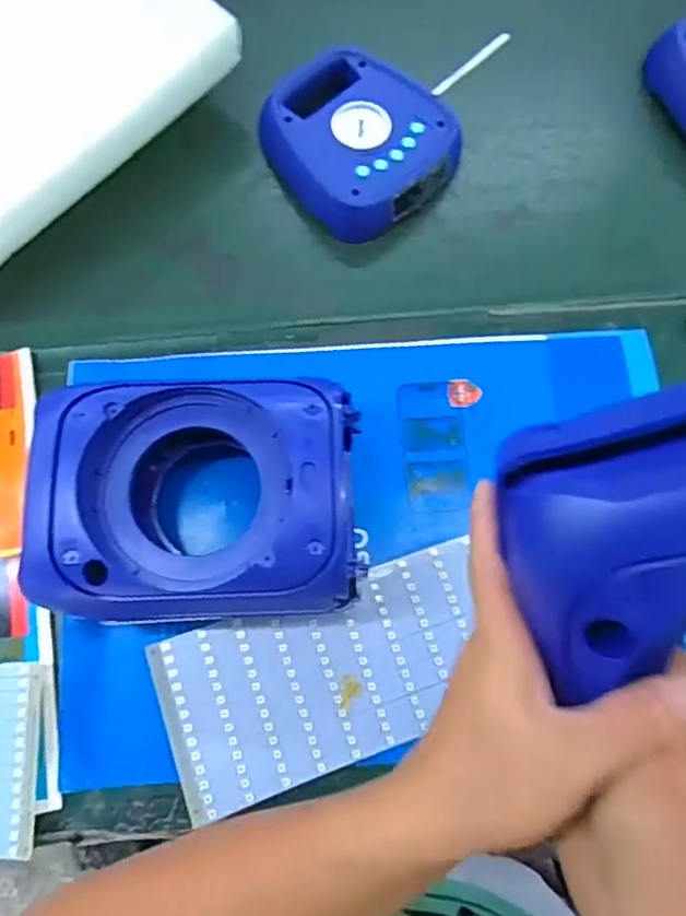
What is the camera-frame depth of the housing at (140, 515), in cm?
48.6
